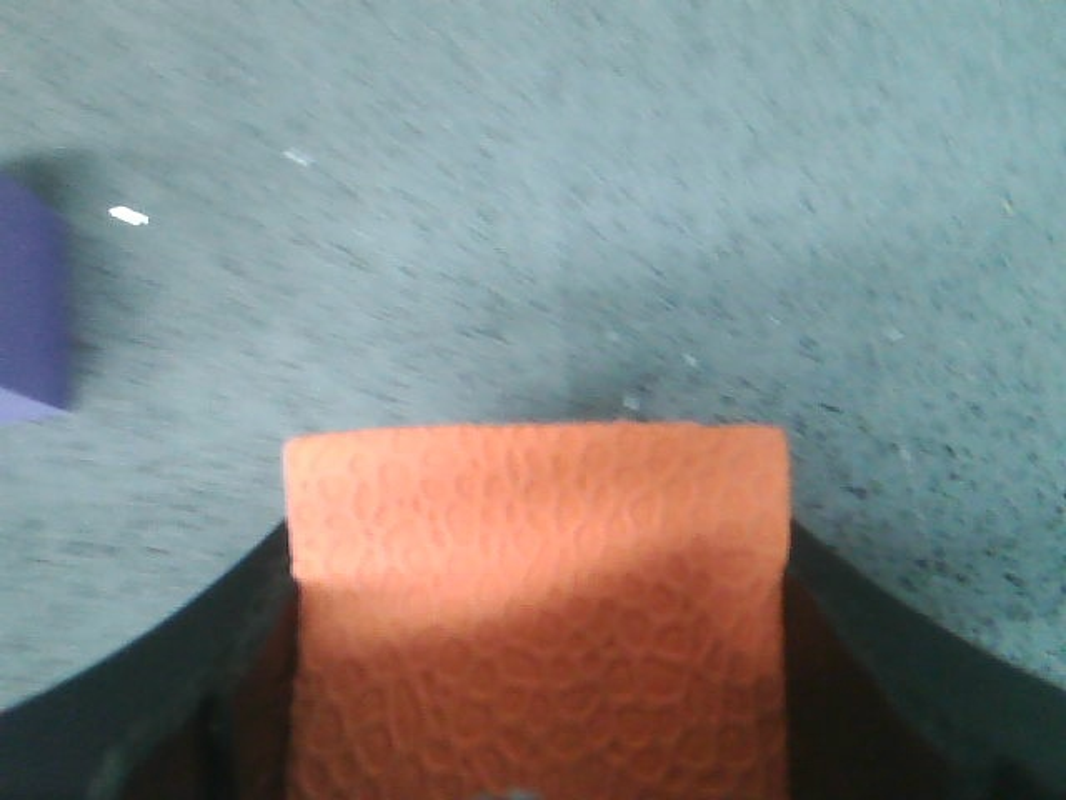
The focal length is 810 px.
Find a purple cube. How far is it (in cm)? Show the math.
Position in the image: (35, 384)
Edge pixels: (34, 195), (34, 419)
Span in the image = 419 - 195 = 224 px
Physical span ≈ 6.1 cm
Depth = focal length × physical span / span in the image = 810 × 6.1 / 224 = 22.1 cm
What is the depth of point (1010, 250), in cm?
22.5
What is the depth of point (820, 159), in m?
0.235
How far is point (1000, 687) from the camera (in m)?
0.070
